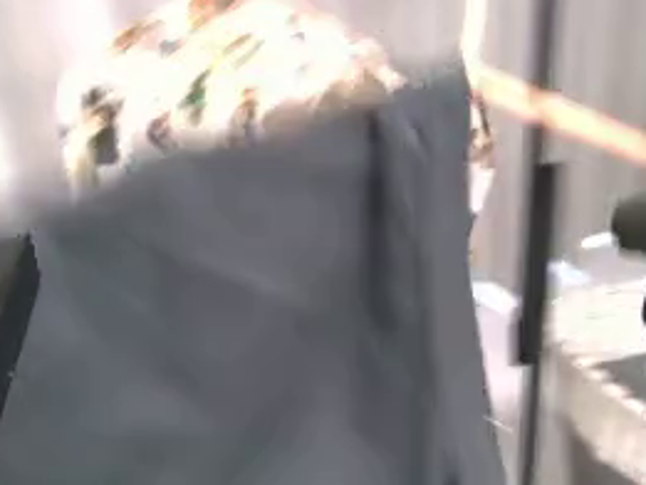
**Question:** Which sits closer to the camera, the point at (174, 77) or the point at (43, 169), in this frame?
**Answer:** point at (174, 77)

**Question:** Which sits closer to the camera, the point at (1, 55) or the point at (590, 45), in this frame?
**Answer:** point at (1, 55)

**Question:** Which sits closer to the camera, the point at (595, 100) or the point at (18, 115), in this frame?
**Answer:** point at (18, 115)

**Question:** what depth is the point at (600, 463) at
I need it in cm. Number only.
**Answer:** 113

